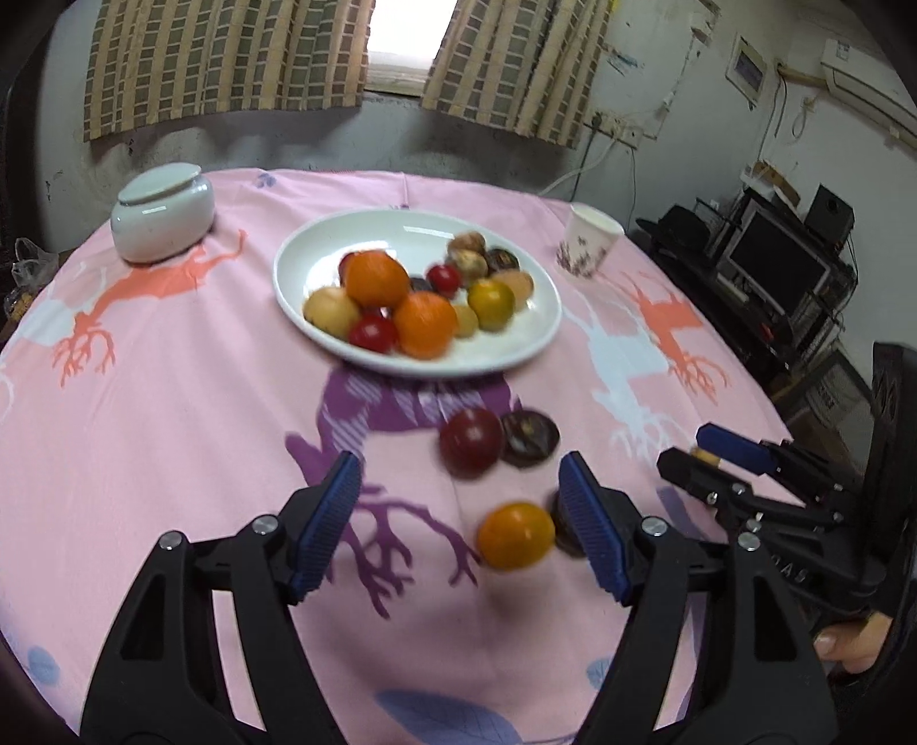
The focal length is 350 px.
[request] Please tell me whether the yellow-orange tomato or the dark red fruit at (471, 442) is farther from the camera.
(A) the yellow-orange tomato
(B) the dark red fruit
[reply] B
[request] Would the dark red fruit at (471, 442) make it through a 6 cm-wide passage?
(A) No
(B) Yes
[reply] B
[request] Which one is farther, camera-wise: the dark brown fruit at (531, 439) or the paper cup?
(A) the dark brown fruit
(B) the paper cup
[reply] B
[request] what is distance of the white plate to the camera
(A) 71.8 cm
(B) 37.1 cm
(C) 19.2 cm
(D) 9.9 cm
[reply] B
